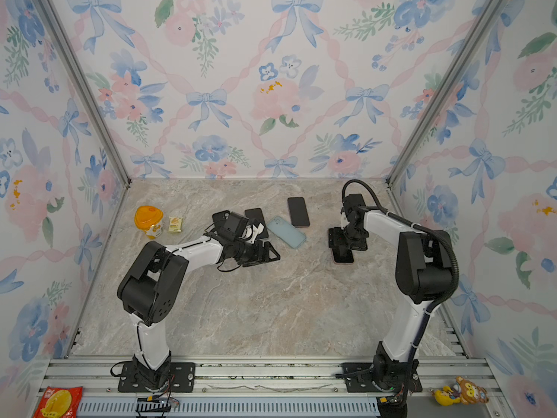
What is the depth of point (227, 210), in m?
1.12
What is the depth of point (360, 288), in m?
0.92
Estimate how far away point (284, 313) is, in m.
0.87
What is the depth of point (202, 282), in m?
0.94
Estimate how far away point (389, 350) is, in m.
0.66
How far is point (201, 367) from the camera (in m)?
0.79
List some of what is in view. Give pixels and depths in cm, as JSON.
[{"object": "small yellow snack packet", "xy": [174, 224], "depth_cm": 106.4}, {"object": "aluminium rail frame", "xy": [277, 386], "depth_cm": 74.5}, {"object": "black phone", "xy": [299, 217], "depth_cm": 109.7}]
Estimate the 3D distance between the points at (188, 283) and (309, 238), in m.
0.47
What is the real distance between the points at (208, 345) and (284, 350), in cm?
22.1
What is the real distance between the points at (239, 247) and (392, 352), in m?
0.45
